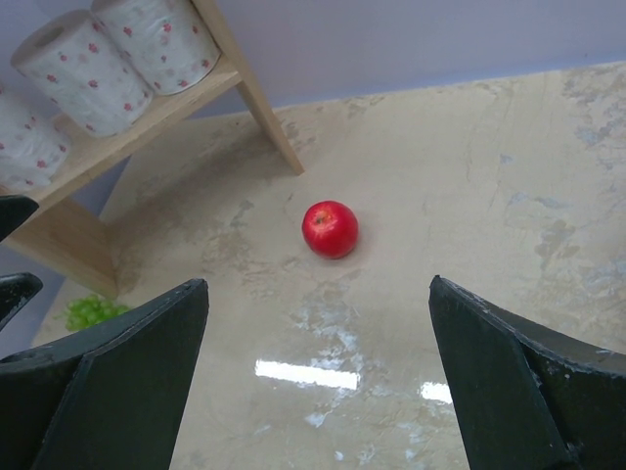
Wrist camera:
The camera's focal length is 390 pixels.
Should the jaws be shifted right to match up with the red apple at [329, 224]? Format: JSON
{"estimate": true}

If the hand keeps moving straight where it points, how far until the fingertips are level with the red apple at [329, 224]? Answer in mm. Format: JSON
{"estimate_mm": 257}

